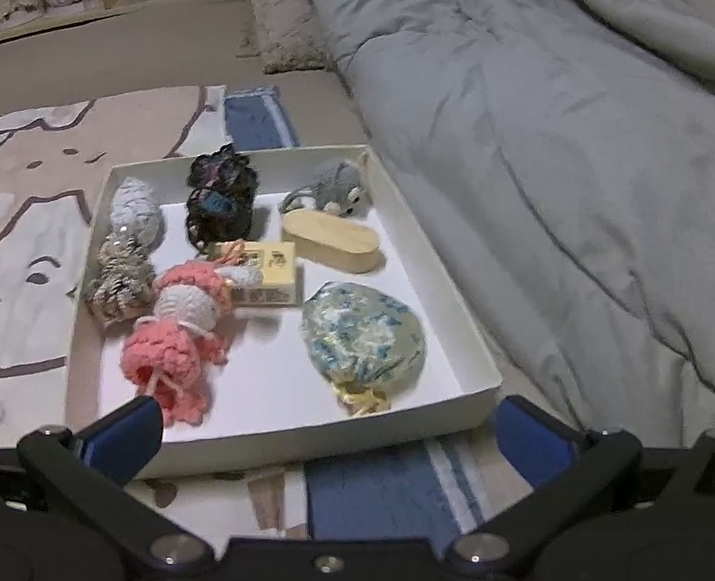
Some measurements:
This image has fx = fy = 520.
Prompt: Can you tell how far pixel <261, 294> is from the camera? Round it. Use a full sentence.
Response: The distance from the camera to pixel <261, 294> is 0.39 m.

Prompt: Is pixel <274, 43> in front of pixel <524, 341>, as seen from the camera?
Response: Nope.

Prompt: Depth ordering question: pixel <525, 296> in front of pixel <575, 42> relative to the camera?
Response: Yep.

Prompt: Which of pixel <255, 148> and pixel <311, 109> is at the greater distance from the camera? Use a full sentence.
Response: Of pixel <255, 148> and pixel <311, 109>, the one farther from the camera is pixel <311, 109>.

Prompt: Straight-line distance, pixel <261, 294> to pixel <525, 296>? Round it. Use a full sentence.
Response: Between pixel <261, 294> and pixel <525, 296>, the distance is 0.21 m.

